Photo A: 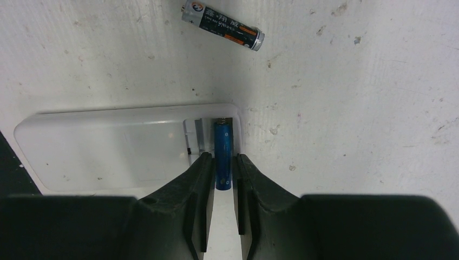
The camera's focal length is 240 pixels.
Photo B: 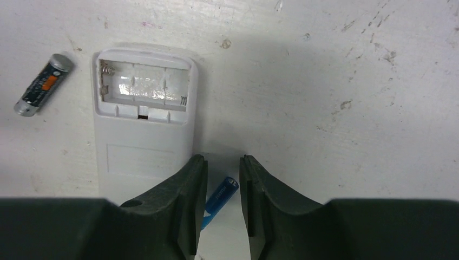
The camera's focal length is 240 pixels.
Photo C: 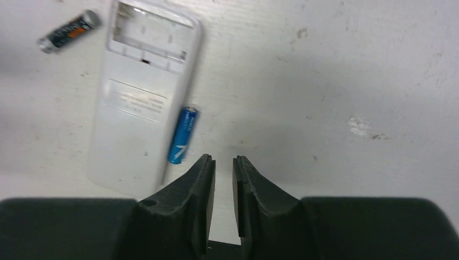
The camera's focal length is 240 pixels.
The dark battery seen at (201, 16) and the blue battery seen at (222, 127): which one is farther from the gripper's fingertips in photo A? The dark battery.
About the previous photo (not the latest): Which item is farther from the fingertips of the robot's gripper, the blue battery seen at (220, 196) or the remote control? The remote control.
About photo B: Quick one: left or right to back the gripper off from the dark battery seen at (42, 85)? Right.
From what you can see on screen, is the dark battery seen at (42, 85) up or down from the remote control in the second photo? Up.
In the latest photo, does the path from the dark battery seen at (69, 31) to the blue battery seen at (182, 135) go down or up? Down.
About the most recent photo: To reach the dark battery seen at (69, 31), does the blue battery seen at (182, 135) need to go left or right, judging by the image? Left.
